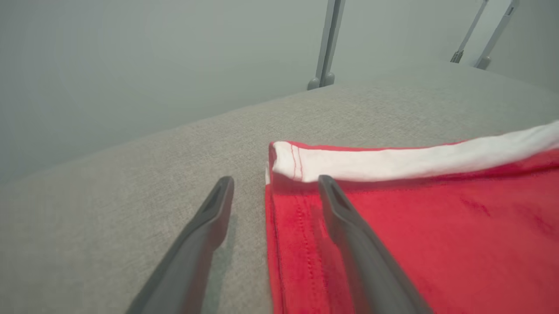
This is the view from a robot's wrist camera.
<question>So how far away from us is the point at (39, 136) in this picture?</question>
<answer>about 32.8 centimeters</answer>
<question>The point at (246, 186) is how far from the camera?</question>
<answer>about 15.8 centimeters</answer>
<question>camera to the point at (84, 241) distance pls</question>
<answer>about 12.1 centimeters</answer>
<question>Looking at this photo, what's the depth of the point at (73, 56)?</question>
<answer>about 30.2 centimeters</answer>
<question>I'm trying to tell which is farther from the camera, the point at (161, 97) or the point at (382, 257).</question>
<answer>the point at (161, 97)</answer>
